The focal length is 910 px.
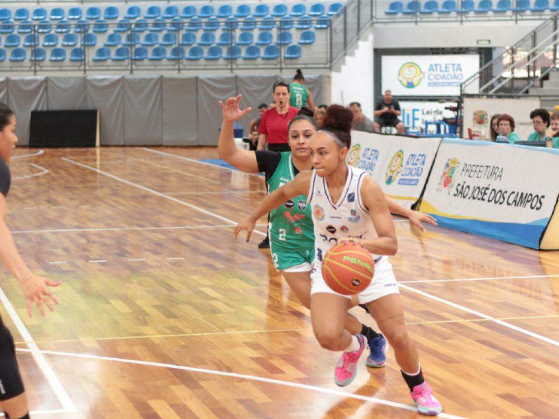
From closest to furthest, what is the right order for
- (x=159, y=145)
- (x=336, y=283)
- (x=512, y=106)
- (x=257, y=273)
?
(x=336, y=283), (x=257, y=273), (x=512, y=106), (x=159, y=145)

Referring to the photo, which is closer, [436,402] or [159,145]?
[436,402]

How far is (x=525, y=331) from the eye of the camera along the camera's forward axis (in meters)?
6.85

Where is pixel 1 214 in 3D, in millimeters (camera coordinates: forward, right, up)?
(3901, -1193, -19)

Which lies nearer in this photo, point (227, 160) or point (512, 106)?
point (227, 160)

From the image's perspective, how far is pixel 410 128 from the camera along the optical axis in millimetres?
27498

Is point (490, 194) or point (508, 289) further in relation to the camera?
point (490, 194)

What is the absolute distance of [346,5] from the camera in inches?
1074

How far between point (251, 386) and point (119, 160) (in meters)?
19.0

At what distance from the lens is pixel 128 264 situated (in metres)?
9.76

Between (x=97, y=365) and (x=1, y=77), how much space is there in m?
25.7

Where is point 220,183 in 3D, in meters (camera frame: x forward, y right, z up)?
(18.12, -1.18, 0.52)

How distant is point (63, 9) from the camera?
3195 cm

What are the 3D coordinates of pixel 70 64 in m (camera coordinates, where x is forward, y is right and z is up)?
(30.34, -6.97, 4.85)

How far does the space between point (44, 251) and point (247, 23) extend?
19.9 m

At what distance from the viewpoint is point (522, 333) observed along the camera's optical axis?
6790mm

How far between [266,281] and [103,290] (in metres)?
1.56

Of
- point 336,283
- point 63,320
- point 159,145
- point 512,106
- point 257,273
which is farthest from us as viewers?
point 159,145

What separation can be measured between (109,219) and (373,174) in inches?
172

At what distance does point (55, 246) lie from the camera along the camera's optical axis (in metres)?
10.9

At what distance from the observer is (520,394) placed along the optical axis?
5306 millimetres

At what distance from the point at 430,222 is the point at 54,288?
457 cm

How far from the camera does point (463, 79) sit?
28545 mm
